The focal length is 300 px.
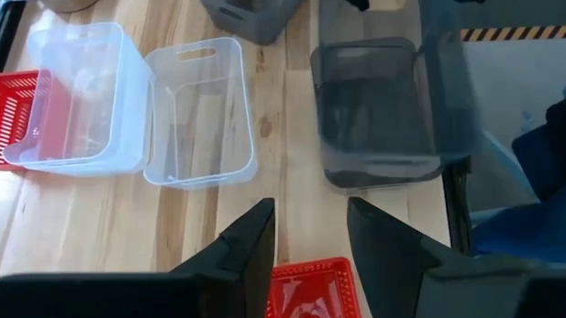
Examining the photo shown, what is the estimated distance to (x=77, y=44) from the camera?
465mm

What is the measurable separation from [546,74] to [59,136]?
161.8 centimetres

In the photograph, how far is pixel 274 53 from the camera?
0.49 m

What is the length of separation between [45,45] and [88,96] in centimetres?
8.9

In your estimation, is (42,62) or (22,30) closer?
(42,62)

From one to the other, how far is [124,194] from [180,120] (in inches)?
5.45

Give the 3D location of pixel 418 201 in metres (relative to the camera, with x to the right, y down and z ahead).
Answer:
(0.187, 0.058, 0.404)

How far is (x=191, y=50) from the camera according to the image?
0.50 m

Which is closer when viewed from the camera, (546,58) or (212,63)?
(212,63)

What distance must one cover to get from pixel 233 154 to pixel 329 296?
0.773 ft

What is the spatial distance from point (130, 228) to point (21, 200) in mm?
185

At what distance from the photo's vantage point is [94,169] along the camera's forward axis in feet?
1.35

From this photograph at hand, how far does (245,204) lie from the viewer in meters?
0.42

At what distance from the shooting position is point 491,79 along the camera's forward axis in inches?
47.32

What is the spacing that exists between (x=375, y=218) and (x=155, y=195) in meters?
0.41

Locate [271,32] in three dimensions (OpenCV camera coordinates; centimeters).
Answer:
(-1.9, -19.9, 46.7)

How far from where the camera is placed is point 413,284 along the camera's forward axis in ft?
0.20

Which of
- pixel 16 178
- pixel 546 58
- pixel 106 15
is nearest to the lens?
pixel 16 178

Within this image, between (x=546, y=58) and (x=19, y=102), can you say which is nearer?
(x=19, y=102)

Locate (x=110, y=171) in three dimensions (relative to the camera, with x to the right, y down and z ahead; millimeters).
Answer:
(-250, 19, 431)

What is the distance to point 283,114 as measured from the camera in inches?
18.05

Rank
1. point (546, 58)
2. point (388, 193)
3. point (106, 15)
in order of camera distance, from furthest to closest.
point (546, 58) > point (106, 15) > point (388, 193)

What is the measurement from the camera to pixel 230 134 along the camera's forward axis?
45.6 cm
